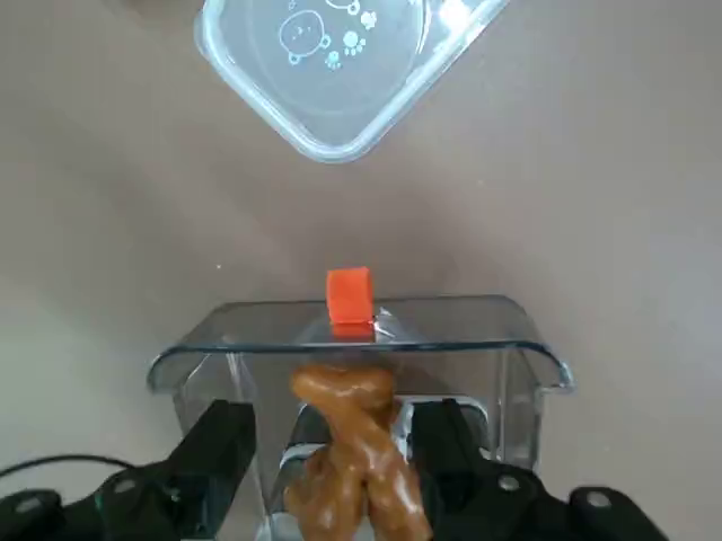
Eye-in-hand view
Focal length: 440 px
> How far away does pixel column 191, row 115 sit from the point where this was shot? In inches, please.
9.9 inches
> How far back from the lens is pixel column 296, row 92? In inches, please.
9.4 inches
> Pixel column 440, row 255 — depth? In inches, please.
10.4 inches
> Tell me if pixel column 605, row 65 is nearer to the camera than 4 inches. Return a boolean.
False
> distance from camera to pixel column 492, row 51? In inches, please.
8.8 inches
